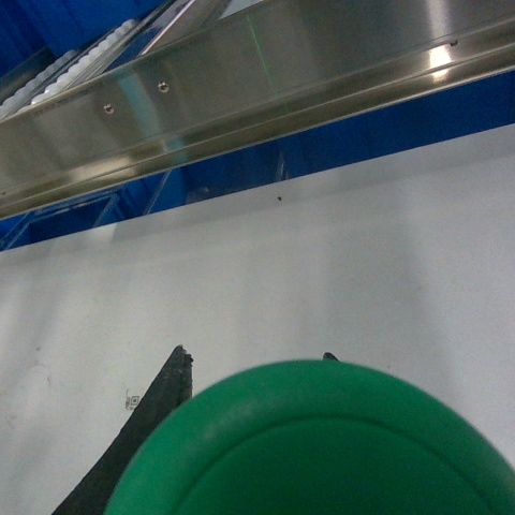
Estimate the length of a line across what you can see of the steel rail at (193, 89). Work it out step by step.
Physical size ≈ 9.7 cm
Opposite edges: (179, 41), (213, 155)
Size in pixels = sqrt((213 - 179)^2 + (155 - 41)^2) = 119 px
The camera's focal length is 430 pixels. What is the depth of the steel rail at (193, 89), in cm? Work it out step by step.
Distance = focal length * physical size / size in pixels = 430 * 9.7 / 119 = 35.1 cm
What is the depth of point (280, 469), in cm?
6.2
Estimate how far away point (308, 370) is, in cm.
7.2
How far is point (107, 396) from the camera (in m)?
0.383
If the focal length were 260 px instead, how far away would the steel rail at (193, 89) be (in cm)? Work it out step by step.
Distance = focal length * physical size / size in pixels = 260 * 9.7 / 119 = 21.2 cm
